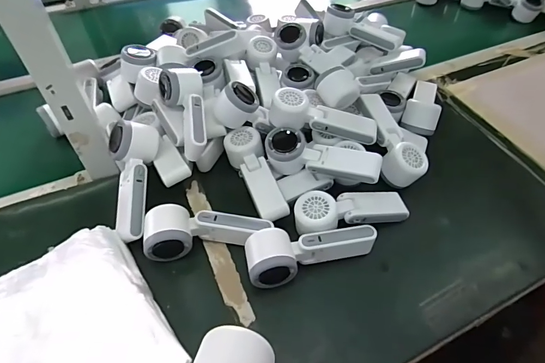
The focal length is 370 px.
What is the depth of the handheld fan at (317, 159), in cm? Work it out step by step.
Edges: (264, 145), (380, 171)
Real size ≈ 17.4 cm
Size in the image = sqrt((380 - 264)^2 + (171 - 145)^2) = 119 px
Distance = focal length * real size / size in the image = 370 * 17.4 / 119 = 54.1 cm
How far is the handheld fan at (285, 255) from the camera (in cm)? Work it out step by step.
Edges: (245, 257), (376, 236)
Real size ≈ 17.1 cm
Size in the image = sqrt((376 - 245)^2 + (257 - 236)^2) = 133 px
Distance = focal length * real size / size in the image = 370 * 17.1 / 133 = 47.6 cm
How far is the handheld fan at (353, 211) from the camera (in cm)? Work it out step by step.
Edges: (293, 215), (402, 201)
Real size ≈ 15.4 cm
Size in the image = sqrt((402 - 293)^2 + (215 - 201)^2) = 110 px
Distance = focal length * real size / size in the image = 370 * 15.4 / 110 = 51.8 cm
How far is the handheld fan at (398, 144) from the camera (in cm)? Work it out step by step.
Edges: (376, 93), (407, 186)
Real size ≈ 15.6 cm
Size in the image = sqrt((407 - 376)^2 + (186 - 93)^2) = 98 px
Distance = focal length * real size / size in the image = 370 * 15.6 / 98 = 58.9 cm
